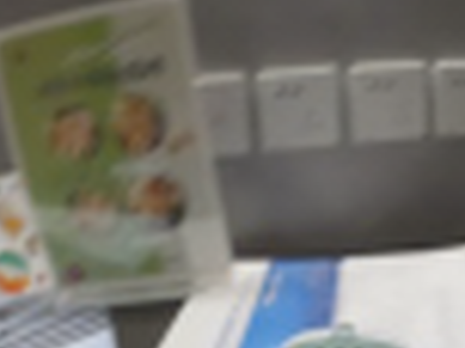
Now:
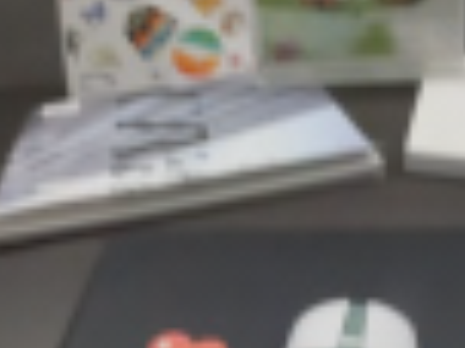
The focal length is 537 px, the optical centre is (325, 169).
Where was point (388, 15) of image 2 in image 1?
[152, 239]
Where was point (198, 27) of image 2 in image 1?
[8, 250]
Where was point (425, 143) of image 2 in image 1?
out of view
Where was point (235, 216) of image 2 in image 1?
out of view
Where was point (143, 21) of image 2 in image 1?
out of view
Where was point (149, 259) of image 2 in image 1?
out of view
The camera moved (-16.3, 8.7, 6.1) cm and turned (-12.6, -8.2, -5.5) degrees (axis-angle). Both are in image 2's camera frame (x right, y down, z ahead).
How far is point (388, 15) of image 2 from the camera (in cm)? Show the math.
Match in image 1: (152, 239)
Lens distortion: too large to triangulate
Estimated depth ≈ 50.1 cm
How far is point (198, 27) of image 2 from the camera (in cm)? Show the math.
Match in image 1: (8, 250)
Lens distortion: too large to triangulate
Estimated depth ≈ 54.6 cm
